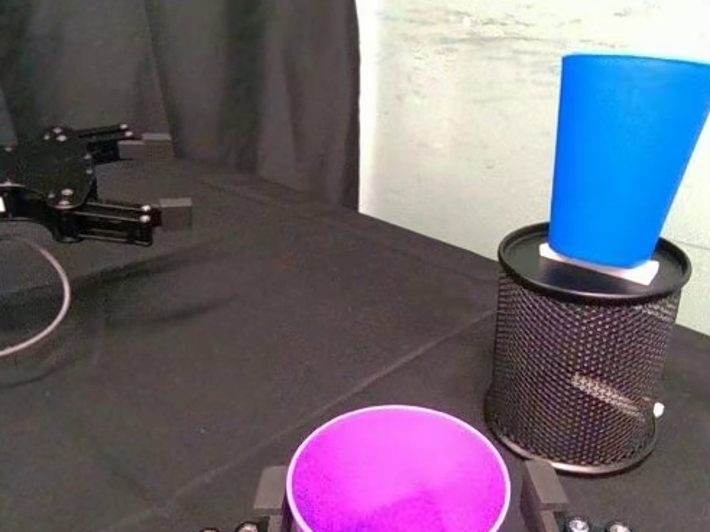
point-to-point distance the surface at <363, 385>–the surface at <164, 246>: 29.0 cm
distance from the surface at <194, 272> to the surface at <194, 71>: 44.5 cm
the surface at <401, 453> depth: 16.4 cm
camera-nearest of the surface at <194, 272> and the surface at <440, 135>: the surface at <194, 272>
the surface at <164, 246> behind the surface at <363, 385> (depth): 20.4 cm
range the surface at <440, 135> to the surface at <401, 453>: 76.5 cm
